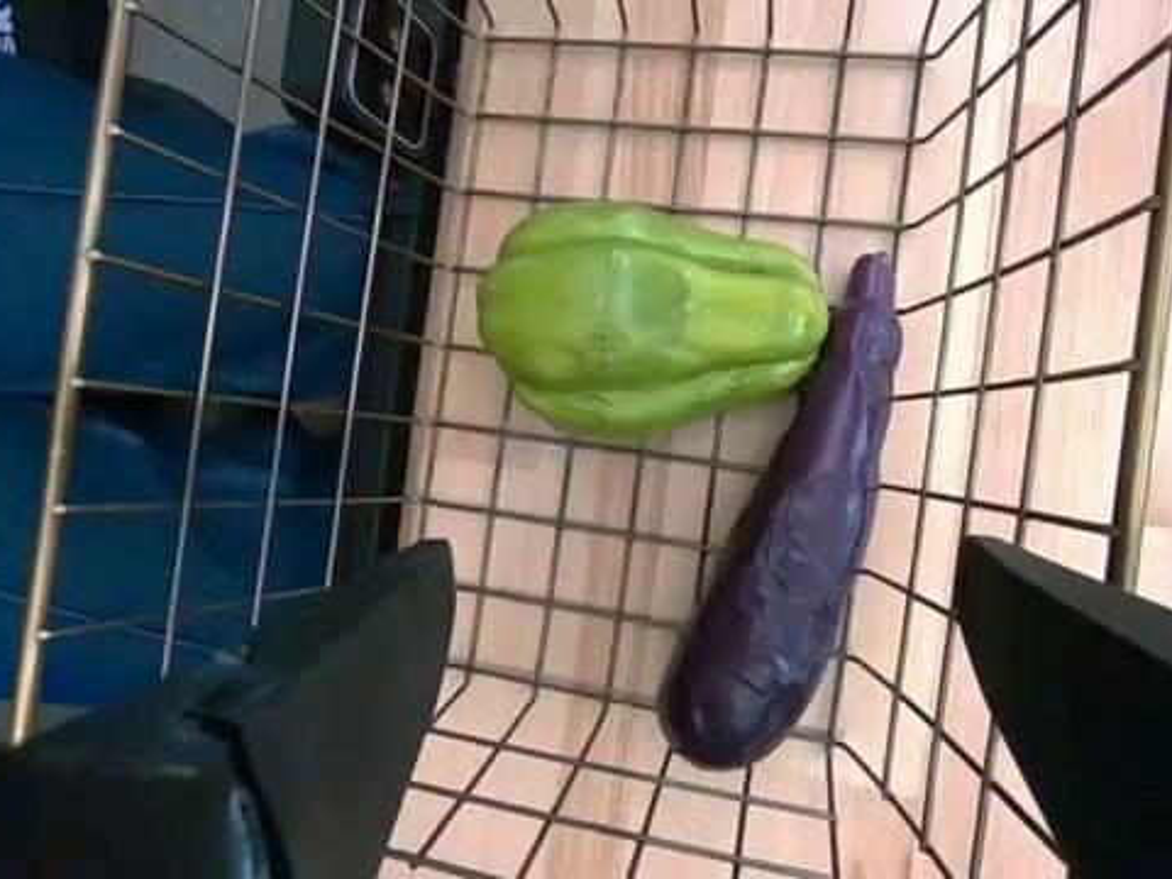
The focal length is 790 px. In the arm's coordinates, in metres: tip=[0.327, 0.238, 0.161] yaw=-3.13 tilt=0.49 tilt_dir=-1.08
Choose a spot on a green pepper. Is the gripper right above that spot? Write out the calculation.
Green pepper: pixel (645, 321)
Where the gripper would land: (767, 532)
Gap right in the image ≈ -0.031 m
Gap up in the image ≈ 0.059 m
Image right, in the arm's axes = (cos(yaw), sin(yaw)) = (cos(-3.13), sin(-3.13)) = (-1.000, -0.012)
Image up, in the arm's axes = (-sin(yaw), cos(yaw)) = (0.012, -1.000)
Move = gap right * image right + gap up * image up = -0.031 * (-1.000, -0.012) + 0.059 * (0.012, -1.000) = (0.032, -0.059) m
Goal = tip + move = (0.327, 0.238) + (0.032, -0.059) = (0.359, 0.179) m
Distance to move = sqrt(0.032^2 + (-0.059)^2) = 0.067 m
Lined up (within 0.02 m)? 0.067 >= 0.02, so no
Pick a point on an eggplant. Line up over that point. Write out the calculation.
Eggplant: pixel (792, 560)
Where the gripper would land: (767, 532)
Gap right in the image ≈ 0.008 m
Gap up in the image ≈ -0.008 m
Image right, in the arm's axes = (cos(yaw), sin(yaw)) = (cos(-3.13), sin(-3.13)) = (-1.000, -0.012)
Image up, in the arm's axes = (-sin(yaw), cos(yaw)) = (0.012, -1.000)
Move = gap right * image right + gap up * image up = 0.008 * (-1.000, -0.012) + (-0.008) * (0.012, -1.000) = (-0.008, 0.008) m
Goal = tip + move = (0.327, 0.238) + (-0.008, 0.008) = (0.319, 0.246) m
Distance to move = sqrt((-0.008)^2 + 0.008^2) = 0.011 m
Lined up before moving (within 0.02 m)? 0.011 < 0.02, so yes
